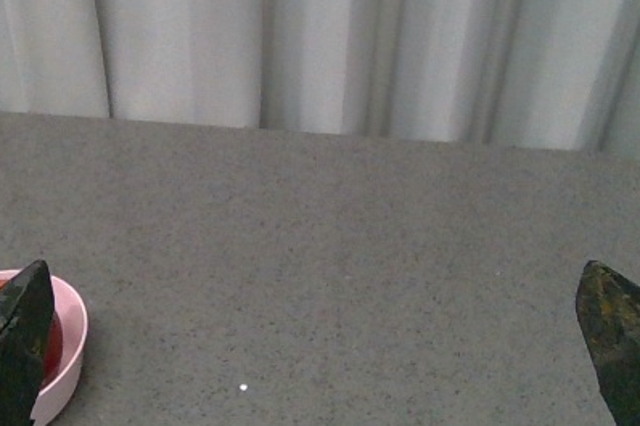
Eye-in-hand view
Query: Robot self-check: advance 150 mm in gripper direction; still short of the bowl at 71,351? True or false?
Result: True.
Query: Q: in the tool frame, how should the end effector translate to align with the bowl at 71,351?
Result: Left 125 mm, then down 262 mm.
